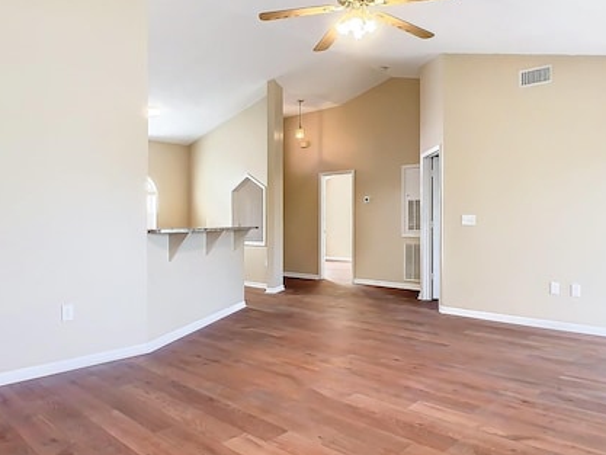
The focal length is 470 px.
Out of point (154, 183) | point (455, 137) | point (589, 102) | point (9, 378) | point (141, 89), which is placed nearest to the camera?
point (9, 378)

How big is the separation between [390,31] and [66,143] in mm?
3435

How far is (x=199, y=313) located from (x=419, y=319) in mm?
2443

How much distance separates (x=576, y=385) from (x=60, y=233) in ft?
12.3

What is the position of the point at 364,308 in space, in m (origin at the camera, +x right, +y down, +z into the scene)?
(0.79, 1.05, 5.98)

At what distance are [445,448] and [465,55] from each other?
14.7ft

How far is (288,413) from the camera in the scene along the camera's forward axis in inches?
107

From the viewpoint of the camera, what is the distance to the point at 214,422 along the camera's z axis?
260cm

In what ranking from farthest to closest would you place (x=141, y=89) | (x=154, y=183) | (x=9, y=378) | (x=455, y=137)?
1. (x=154, y=183)
2. (x=455, y=137)
3. (x=141, y=89)
4. (x=9, y=378)

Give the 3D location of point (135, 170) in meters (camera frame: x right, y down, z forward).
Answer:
(-1.33, -0.45, 3.81)

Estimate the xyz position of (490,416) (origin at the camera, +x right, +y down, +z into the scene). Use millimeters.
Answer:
(1080, 1086, 2643)

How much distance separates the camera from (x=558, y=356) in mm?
3797

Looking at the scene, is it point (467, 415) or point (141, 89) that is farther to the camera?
point (141, 89)

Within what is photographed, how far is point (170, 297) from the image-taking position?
14.2ft

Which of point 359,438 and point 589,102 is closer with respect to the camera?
point 359,438

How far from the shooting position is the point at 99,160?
3.60 m

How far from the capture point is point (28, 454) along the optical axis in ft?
7.42

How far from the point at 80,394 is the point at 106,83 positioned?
2245mm

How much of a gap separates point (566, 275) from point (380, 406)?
2987mm

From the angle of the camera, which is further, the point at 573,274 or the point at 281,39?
the point at 281,39

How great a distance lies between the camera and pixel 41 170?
332 centimetres

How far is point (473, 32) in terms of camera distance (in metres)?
4.53

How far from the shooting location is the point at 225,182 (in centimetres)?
876
